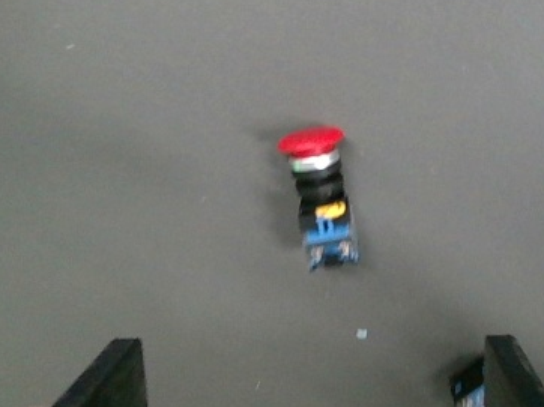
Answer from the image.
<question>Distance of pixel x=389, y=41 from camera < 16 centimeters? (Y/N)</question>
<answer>N</answer>
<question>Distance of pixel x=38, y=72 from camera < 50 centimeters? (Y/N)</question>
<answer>Y</answer>
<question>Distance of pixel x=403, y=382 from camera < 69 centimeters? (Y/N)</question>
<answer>Y</answer>
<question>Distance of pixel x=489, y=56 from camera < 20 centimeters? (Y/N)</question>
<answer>N</answer>
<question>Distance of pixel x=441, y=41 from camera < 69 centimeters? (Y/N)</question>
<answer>Y</answer>
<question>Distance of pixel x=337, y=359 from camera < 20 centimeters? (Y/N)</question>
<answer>N</answer>
